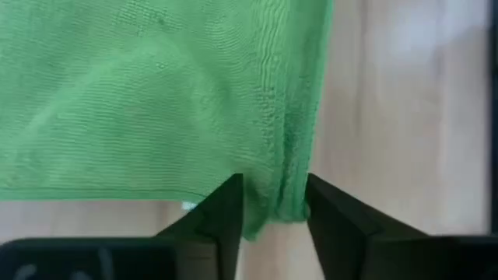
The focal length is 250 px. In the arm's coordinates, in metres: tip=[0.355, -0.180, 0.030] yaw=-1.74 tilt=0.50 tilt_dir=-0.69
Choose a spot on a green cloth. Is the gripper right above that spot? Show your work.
Green cloth: pixel (159, 89)
Spot straight below the gripper: (267, 184)
Error right in the picture ≈ -0.050 m
Error up in the picture ≈ 0.046 m
Picture right, in the arm's axes = (cos(yaw), sin(yaw)) = (cos(-1.74), sin(-1.74)) = (-0.168, -0.986)
Picture up, in the arm's axes = (-sin(yaw), cos(yaw)) = (0.986, -0.168)
Move = error right · picture right + error up · picture up = -0.050 · (-0.168, -0.986) + 0.046 · (0.986, -0.168) = (0.054, 0.042) m
Goal = tip + move = (0.355, -0.180) + (0.054, 0.042) = (0.409, -0.138) m
Distance to move = √(0.054² + 0.042²) = 0.068 m
Lined up (within 0.02 m)? 0.068 ≥ 0.02, so no
